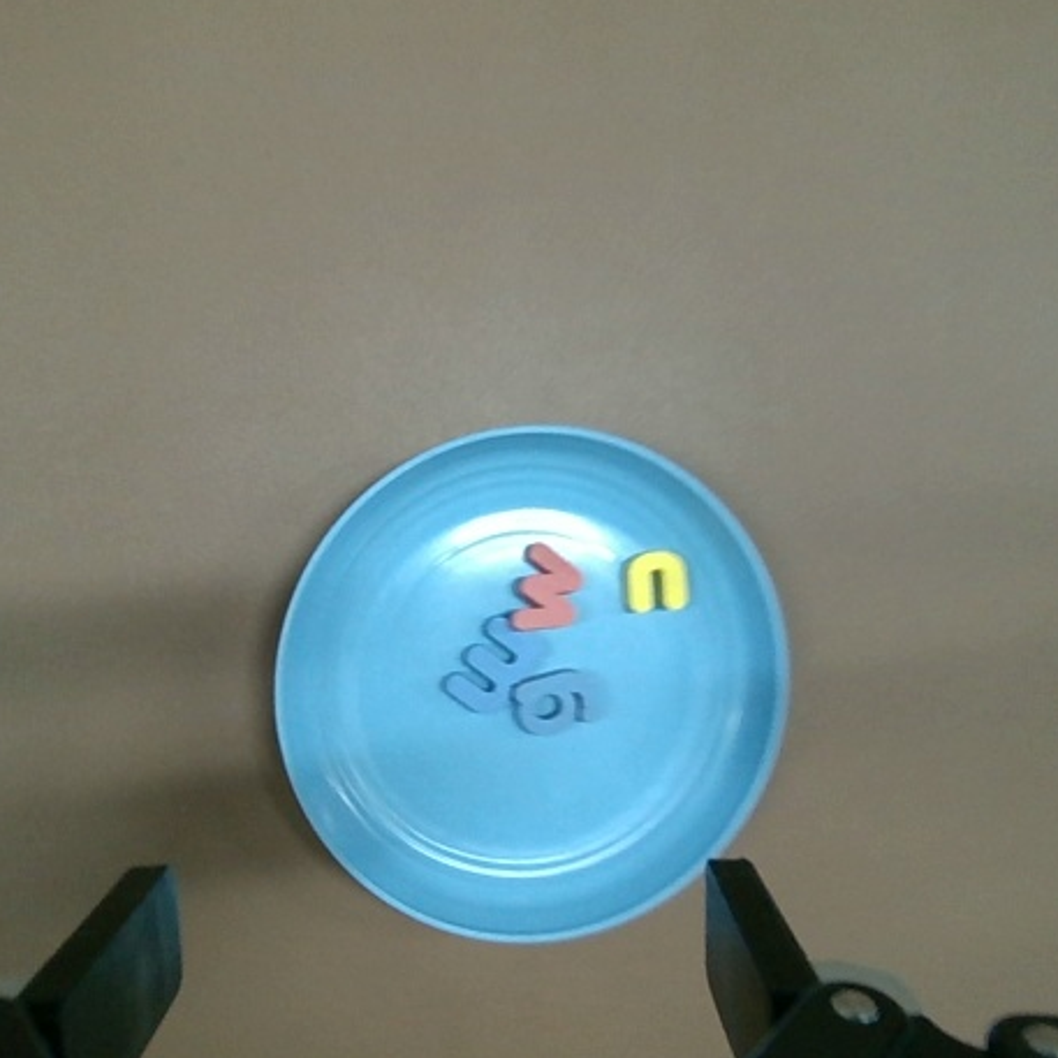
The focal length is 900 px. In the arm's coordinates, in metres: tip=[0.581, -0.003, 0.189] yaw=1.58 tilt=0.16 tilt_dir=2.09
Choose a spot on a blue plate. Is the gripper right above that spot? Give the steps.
Blue plate: pixel (526, 758)
Going straight down, the gripper lands at: (403, 684)
Error right in the image: about 0.049 m
Error up in the image: about -0.032 m
Image right, in the arm's axes = (cos(yaw), sin(yaw)) = (cos(1.58), sin(1.58)) = (-0.009, 1.000)
Image up, in the arm's axes = (-sin(yaw), cos(yaw)) = (-1.000, -0.009)
Move = error right * image right + error up * image up = 0.049 * (-0.009, 1.000) + (-0.032) * (-1.000, -0.009) = (0.032, 0.049) m
Target = tip + move = (0.581, -0.003) + (0.032, 0.049) = (0.613, 0.046) m
Length of the move = sqrt(0.032^2 + 0.049^2) = 0.059 m
Lined up (within 0.02 m)? 0.059 >= 0.02, so no
